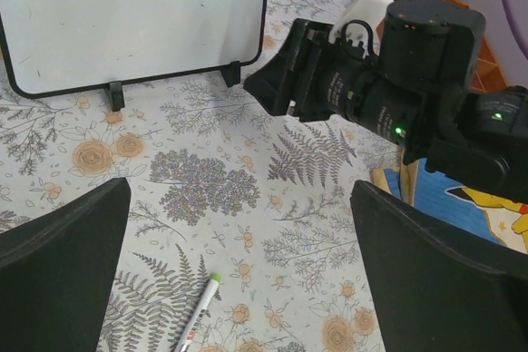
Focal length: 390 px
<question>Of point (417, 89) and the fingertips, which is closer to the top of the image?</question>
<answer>point (417, 89)</answer>
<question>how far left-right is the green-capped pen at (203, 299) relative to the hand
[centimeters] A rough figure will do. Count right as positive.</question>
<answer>-4</answer>
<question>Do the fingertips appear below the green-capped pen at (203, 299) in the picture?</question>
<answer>no</answer>
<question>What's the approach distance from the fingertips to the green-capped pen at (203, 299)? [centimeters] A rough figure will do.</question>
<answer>4</answer>
